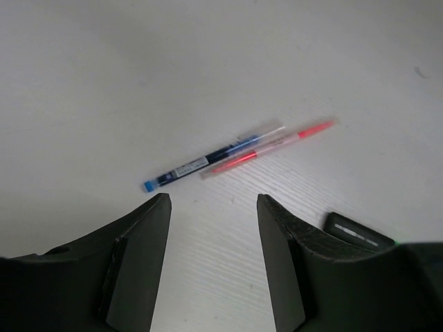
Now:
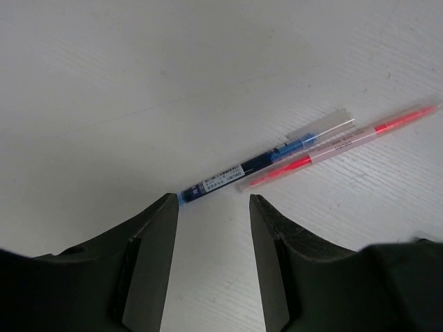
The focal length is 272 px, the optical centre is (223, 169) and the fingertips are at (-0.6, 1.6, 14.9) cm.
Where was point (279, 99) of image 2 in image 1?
[232, 109]
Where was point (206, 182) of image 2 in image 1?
[177, 169]
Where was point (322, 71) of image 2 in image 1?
[261, 92]
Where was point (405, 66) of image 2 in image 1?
[314, 94]
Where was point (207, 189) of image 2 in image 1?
[178, 175]
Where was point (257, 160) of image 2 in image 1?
[217, 153]
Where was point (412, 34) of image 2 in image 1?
[320, 73]
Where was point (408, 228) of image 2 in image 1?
[323, 205]
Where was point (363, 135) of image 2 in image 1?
[291, 138]
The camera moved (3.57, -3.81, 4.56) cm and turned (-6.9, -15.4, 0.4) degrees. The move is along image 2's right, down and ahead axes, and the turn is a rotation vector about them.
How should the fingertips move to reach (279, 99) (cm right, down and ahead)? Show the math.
Match in image 1: (232, 109)
Lens distortion: small
With the camera's turn undone = (232, 109) rotated by (6.9, 15.4, -0.4) degrees = (309, 69)
Shift in x = 309 - 279 = 30 px
Pixels from centre = 309 - 223 = 86 px
Depth = (focal length * move right - pixels from centre * move ahead) / shift = (272 * 3.57 - 86 * 4.56) / 30 = (971.04 - 392.16) / 30 = 578.88 / 30 = 19.3 cm
Right of the camera = (x - centre x) * depth / focal length = (279 - 223) * 19.3 / 272 = 4.0 cm
Down from the camera = (y - centre y) * depth / focal length = (99 - 169) * 19.3 / 272 = -5.0 cm
From the fingertips = (right, down, depth) - fingertips = (4.0, -5.0, 19.3) - (-0.6, 1.6, 14.9) = (4.6, -6.6, 4.4) cm
Would closing now pinch that exact spot? no
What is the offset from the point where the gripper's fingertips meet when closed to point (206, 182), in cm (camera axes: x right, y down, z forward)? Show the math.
Match in image 1: (177, 169)
Lens distortion: small
With the camera's turn undone = (177, 169) rotated by (6.9, 15.4, -0.4) degrees = (251, 136)
Shift in y = 136 - 182 = -46 px
Pixels from centre = 136 - 169 = -33 px
Depth = (focal length * move down - pixels from centre * move ahead) / shift = (272 * (-3.81) - (-33) * 4.56) / (-46) = (-1036.32 - (-150.48)) / (-46) = -885.84 / (-46) = 19.3 cm
Right of the camera = (x - centre x) * depth / focal length = (206 - 223) * 19.3 / 272 = -1.2 cm
Down from the camera = (y - centre y) * depth / focal length = (182 - 169) * 19.3 / 272 = 0.9 cm
From the fingertips = (right, down, depth) - fingertips = (-1.2, 0.9, 19.3) - (-0.6, 1.6, 14.9) = (-0.6, -0.7, 4.4) cm
Would closing now pinch that exact spot? no
